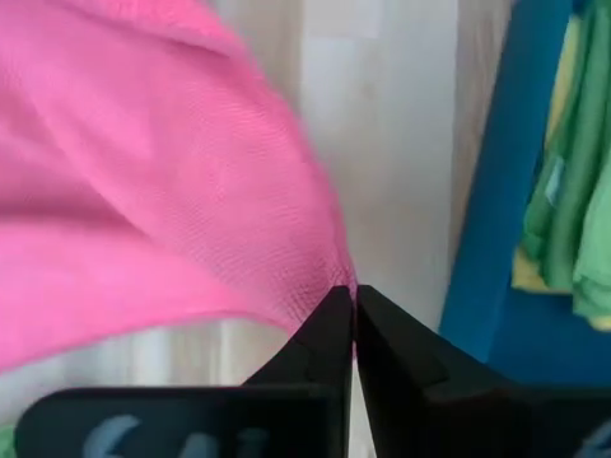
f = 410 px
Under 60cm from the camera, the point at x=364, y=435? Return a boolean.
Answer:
true
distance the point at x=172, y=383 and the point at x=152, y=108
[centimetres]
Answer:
15.5cm
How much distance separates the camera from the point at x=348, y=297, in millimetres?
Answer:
96mm
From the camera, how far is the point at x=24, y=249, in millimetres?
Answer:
192mm
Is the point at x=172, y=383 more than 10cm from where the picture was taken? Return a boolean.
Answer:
true
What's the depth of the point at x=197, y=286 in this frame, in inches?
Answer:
7.9in
